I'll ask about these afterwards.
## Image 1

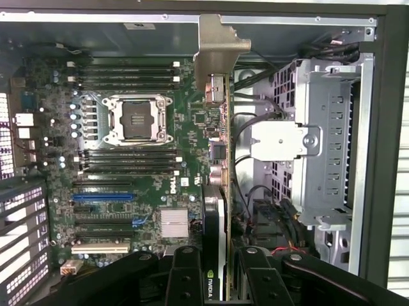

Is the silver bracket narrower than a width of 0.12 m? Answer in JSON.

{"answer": true}

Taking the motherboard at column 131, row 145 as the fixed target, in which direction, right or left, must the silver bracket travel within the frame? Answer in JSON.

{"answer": "left"}

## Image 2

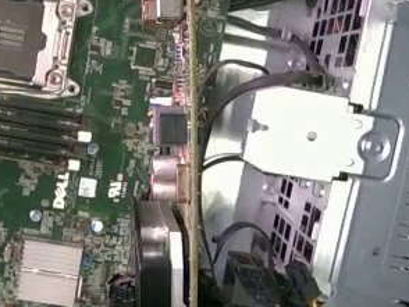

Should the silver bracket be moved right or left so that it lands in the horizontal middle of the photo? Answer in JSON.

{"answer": "left"}

